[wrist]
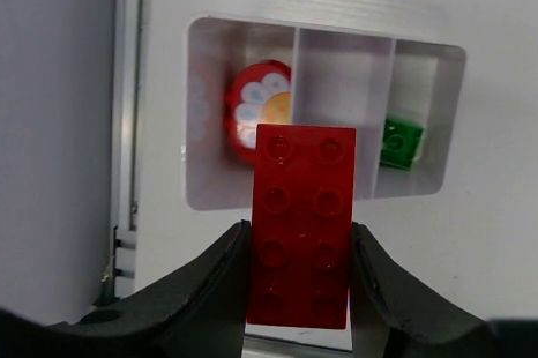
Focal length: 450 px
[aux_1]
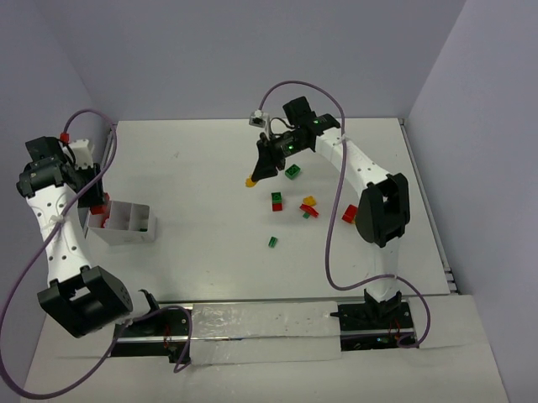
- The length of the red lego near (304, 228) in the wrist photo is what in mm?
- It's about 62 millimetres long.
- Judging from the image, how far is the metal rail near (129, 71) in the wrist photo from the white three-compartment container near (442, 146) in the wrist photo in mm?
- Looks like 244 millimetres.
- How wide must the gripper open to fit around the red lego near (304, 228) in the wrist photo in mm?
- Around 30 millimetres, I'd say.
